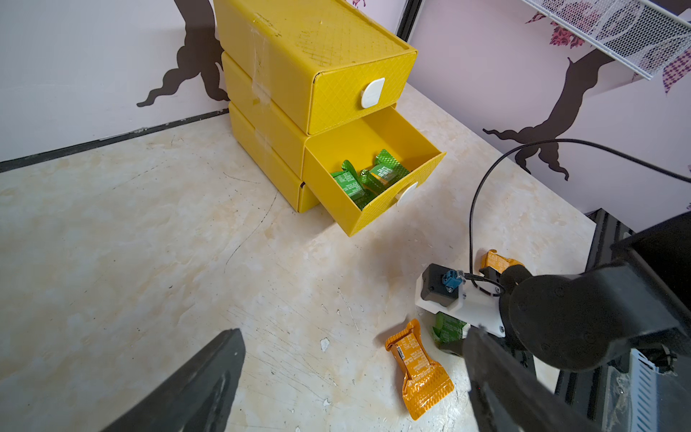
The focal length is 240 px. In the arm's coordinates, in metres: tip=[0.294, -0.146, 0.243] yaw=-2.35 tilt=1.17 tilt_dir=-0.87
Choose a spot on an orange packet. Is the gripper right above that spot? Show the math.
Orange packet: at (428, 384)
Going straight down, the gripper lands at: (305, 392)
Error right in the image ≈ 0.147 m
Error up in the image ≈ 0.008 m
Image right, in the arm's axes = (cos(yaw), sin(yaw)) = (cos(-2.35), sin(-2.35)) = (-0.703, -0.711)
Image up, in the arm's axes = (-sin(yaw), cos(yaw)) = (0.711, -0.703)
Move = error right × image right + error up × image up = 0.147 × (-0.703, -0.711) + 0.008 × (0.711, -0.703) = (-0.098, -0.110) m
Goal = tip + move = (0.294, -0.146) + (-0.098, -0.110) = (0.196, -0.256) m
Length of the move = √((-0.098)² + (-0.110)²) = 0.147 m
Lined up (within 0.02 m)? 0.147 ≥ 0.02, so no
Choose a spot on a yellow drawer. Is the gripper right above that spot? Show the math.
Yellow drawer: at (313, 51)
Going straight down, the gripper lands at: (305, 392)
Error right in the image ≈ -0.036 m, after correcting for the viewing angle (in raw pixels, the point is right of the landing spot)
Error up in the image ≈ 0.264 m
Image right, in the arm's axes = (cos(yaw), sin(yaw)) = (cos(-2.35), sin(-2.35)) = (-0.703, -0.711)
Image up, in the arm's axes = (-sin(yaw), cos(yaw)) = (0.711, -0.703)
Move = error right × image right + error up × image up = -0.036 × (-0.703, -0.711) + 0.264 × (0.711, -0.703) = (0.213, -0.160) m
Goal = tip + move = (0.294, -0.146) + (0.213, -0.160) = (0.507, -0.306) m
Length of the move = √(0.213² + (-0.160)²) = 0.266 m
Lined up (within 0.02 m)? 0.266 ≥ 0.02, so no
